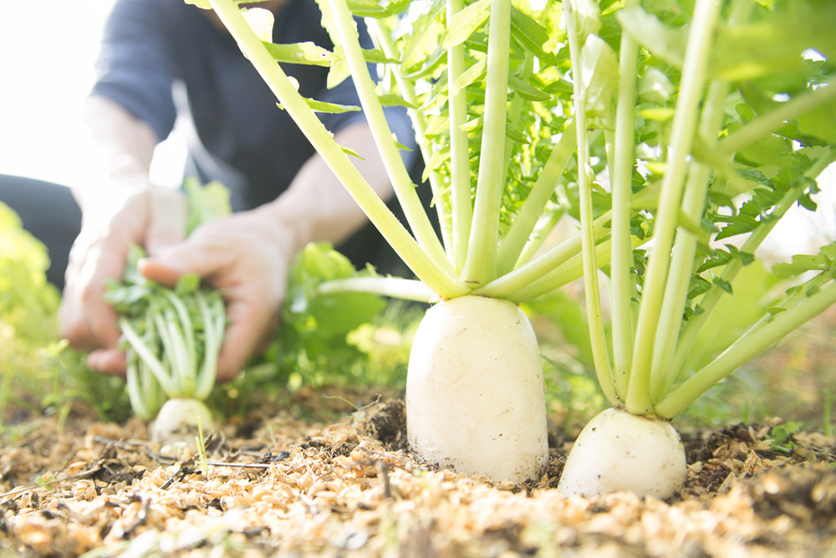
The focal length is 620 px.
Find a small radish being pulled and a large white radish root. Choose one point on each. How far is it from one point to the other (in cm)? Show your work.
Small radish being pulled: pixel (173, 335), depth: about 51.0 cm
Large white radish root: pixel (478, 391), depth: about 33.4 cm
Offset across the image: about 23.5 cm
Depth offset = 51.0 - 33.4 = 17.6 cm
Total distance = sqrt(offset across the image^2 + depth offset^2) = sqrt(23.5^2 + 17.6^2) = 29.4 cm
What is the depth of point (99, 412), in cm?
55.6
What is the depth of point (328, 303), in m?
0.550
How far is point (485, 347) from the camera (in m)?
0.335
